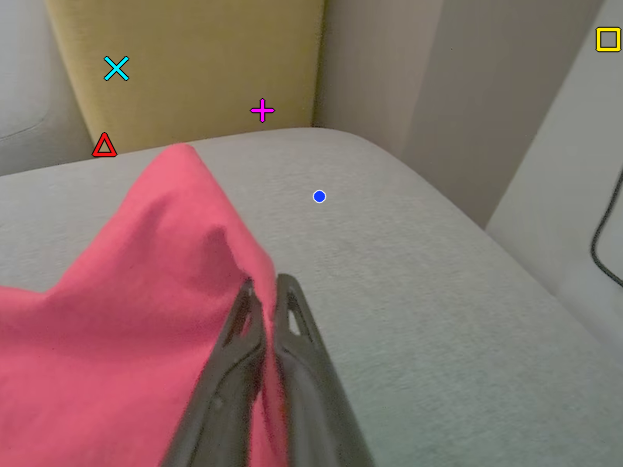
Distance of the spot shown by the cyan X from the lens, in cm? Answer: ~40.7 cm
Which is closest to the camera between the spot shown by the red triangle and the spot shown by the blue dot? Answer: the spot shown by the blue dot
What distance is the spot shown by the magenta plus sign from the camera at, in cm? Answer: ~51.5 cm
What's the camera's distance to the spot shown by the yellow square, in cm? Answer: ~48.5 cm
